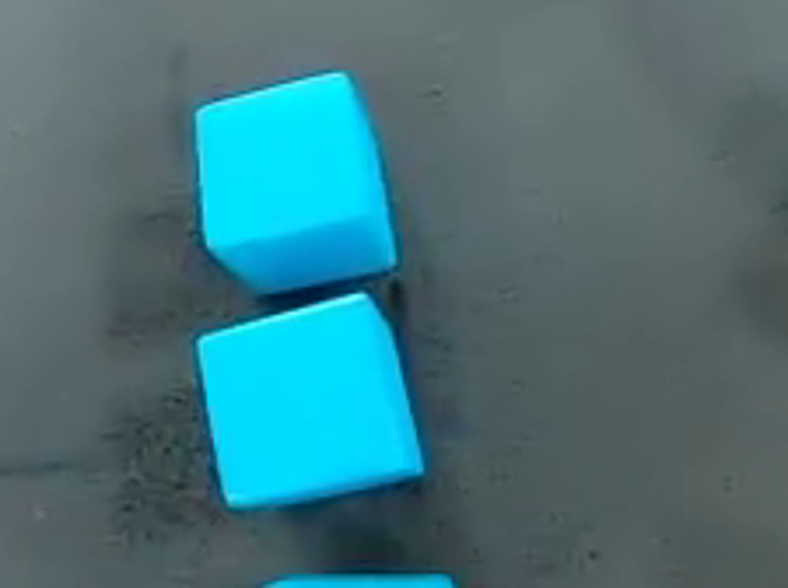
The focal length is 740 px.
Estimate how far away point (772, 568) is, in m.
0.12
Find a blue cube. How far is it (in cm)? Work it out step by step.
Pixel: (285, 155)
Endpoints: (199, 203), (378, 168)
Apparent span = sqrt((378 - 199)^2 + (203 - 168)^2) = 182 px
Physical span ≈ 3.2 cm
Depth = focal length * physical span / apparent span = 740 * 3.2 / 182 = 13.0 cm
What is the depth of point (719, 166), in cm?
14.0
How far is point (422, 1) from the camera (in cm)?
16.1
